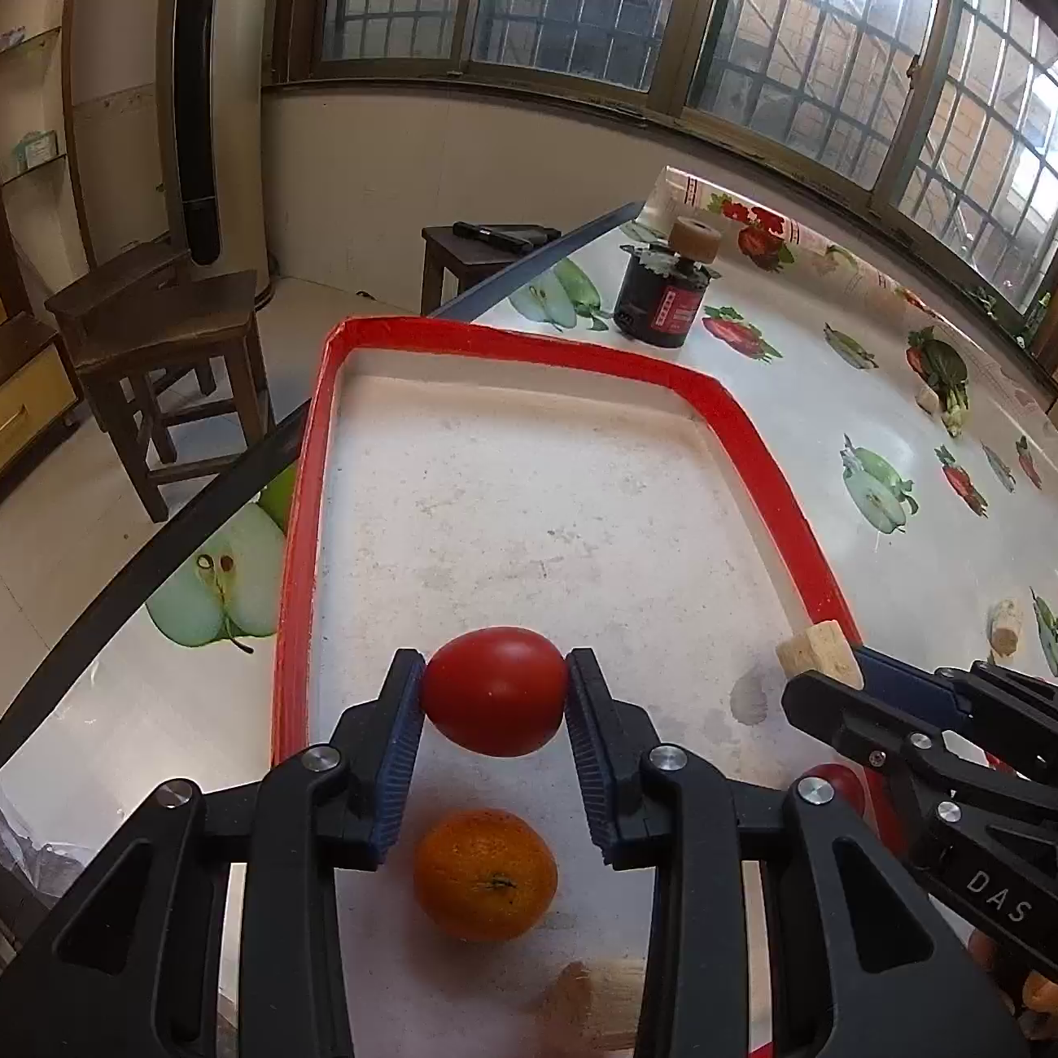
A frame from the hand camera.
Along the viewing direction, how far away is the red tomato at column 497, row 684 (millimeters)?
I'd say 104 millimeters.
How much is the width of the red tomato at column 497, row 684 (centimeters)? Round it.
Around 3 centimeters across.
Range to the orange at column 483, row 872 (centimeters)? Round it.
9 centimeters from the camera.
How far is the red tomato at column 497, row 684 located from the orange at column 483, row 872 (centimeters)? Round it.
The distance is about 4 centimeters.
